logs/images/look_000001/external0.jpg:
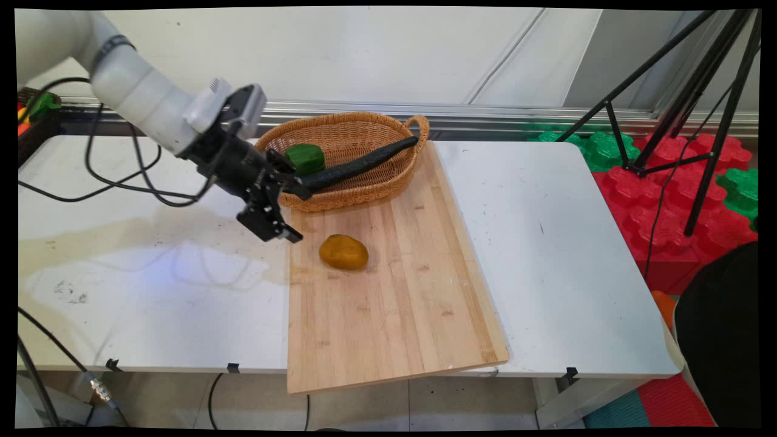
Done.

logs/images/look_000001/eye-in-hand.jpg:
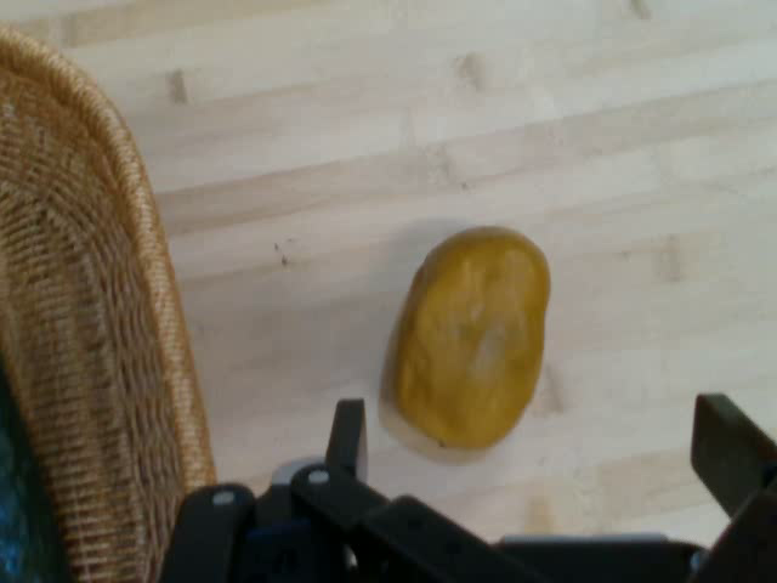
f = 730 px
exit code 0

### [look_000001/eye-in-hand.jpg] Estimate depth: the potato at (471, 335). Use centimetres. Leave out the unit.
28.5

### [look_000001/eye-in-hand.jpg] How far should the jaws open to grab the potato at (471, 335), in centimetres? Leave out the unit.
5.8

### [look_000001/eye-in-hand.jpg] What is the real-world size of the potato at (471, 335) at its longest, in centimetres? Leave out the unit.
9.2

